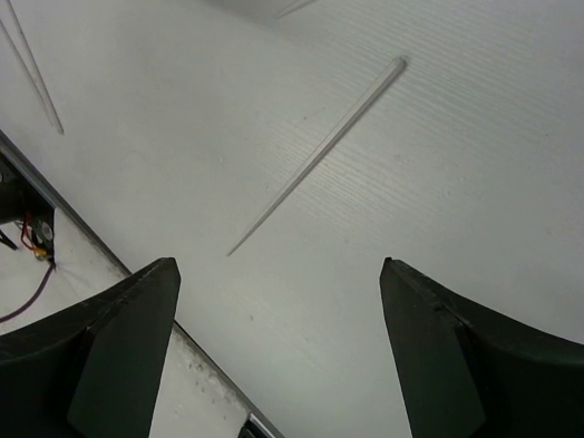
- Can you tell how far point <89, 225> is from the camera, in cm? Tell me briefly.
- In this image, the depth of point <89, 225> is roughly 57 cm.
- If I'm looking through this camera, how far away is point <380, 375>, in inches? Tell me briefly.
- The z-distance from the camera to point <380, 375> is 13 in.
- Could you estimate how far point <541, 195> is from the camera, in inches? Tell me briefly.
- Looking through the camera, point <541, 195> is about 9 in away.
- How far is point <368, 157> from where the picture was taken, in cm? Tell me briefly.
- Point <368, 157> is at a depth of 29 cm.
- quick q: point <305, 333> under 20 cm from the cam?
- no
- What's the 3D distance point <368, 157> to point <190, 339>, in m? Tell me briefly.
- Going straight from point <368, 157> to point <190, 339> covers 0.32 m.
